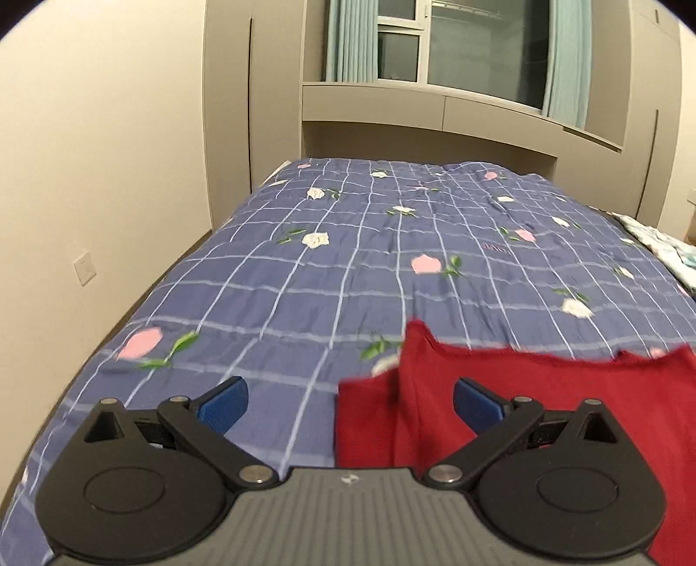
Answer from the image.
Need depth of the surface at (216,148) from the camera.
It's roughly 149.4 cm from the lens.
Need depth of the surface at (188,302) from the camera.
It's roughly 32.9 cm from the lens.
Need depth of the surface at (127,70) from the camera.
It's roughly 76.2 cm from the lens.
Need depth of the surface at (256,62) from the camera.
It's roughly 123.0 cm from the lens.
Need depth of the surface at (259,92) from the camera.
It's roughly 132.3 cm from the lens.
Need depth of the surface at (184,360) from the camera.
It's roughly 25.6 cm from the lens.
